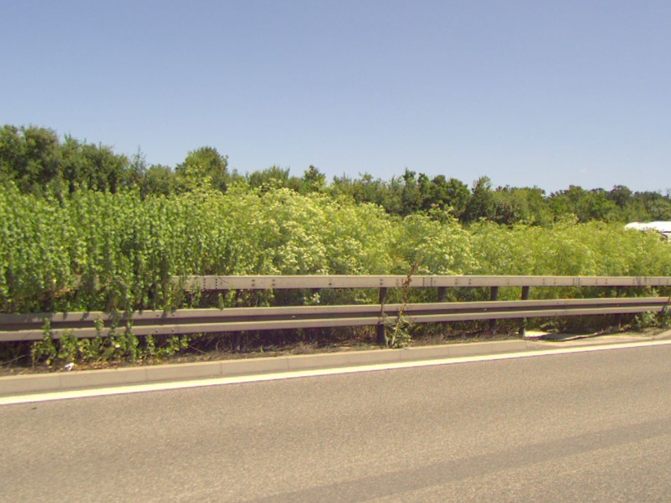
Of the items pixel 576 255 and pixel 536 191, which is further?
pixel 536 191

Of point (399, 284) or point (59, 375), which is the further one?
point (399, 284)

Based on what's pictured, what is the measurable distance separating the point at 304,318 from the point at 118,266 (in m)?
2.91

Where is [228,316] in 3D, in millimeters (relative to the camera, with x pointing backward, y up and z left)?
(-9151, -862, 1472)

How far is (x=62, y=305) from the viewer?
788 cm

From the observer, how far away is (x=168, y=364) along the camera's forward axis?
8075 millimetres

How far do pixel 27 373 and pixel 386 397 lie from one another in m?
3.91

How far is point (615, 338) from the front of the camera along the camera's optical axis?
1313 centimetres

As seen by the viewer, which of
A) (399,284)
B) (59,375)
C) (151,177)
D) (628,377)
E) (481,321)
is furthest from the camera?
(151,177)

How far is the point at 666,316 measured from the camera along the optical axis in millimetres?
15612

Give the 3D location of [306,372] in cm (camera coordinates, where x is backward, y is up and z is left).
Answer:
(-845, -146, 37)

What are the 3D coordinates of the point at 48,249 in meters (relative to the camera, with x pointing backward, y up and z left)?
(-7.61, 0.02, 3.34)

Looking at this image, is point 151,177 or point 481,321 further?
point 151,177

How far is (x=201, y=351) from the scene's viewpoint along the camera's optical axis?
29.4 feet

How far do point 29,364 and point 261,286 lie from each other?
3573 mm

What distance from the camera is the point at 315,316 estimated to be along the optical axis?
9.94 m

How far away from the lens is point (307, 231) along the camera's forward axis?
1035 cm

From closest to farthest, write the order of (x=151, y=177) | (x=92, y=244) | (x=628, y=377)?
(x=92, y=244), (x=628, y=377), (x=151, y=177)

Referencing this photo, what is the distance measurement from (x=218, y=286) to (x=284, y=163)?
3150cm

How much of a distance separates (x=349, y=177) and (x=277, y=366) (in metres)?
36.9

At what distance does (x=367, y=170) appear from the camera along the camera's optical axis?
44712mm

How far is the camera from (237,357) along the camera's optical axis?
869 cm

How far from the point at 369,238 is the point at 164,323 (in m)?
4.24
